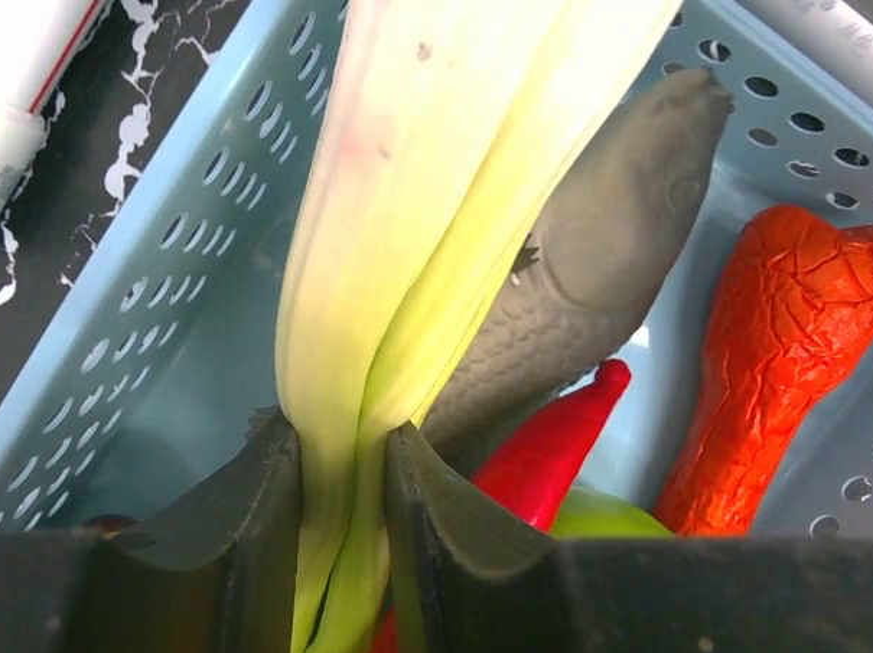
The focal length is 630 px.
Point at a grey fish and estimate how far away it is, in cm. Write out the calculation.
Position in the image: (603, 261)
Edges: (499, 433), (703, 69)
Size in the image = √((703 - 499)² + (433 - 69)²) = 417 px
True size ≈ 10.1 cm
Depth = focal length · true size / size in the image = 630 · 10.1 / 417 = 15.3 cm
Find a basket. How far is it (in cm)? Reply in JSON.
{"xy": [130, 242], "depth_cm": 10.9}
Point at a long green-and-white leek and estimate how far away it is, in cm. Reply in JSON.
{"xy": [432, 188], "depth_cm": 8.8}
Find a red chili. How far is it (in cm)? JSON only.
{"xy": [562, 433], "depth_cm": 14.9}
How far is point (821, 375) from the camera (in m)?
0.161
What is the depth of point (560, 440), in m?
0.148
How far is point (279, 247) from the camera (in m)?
0.186
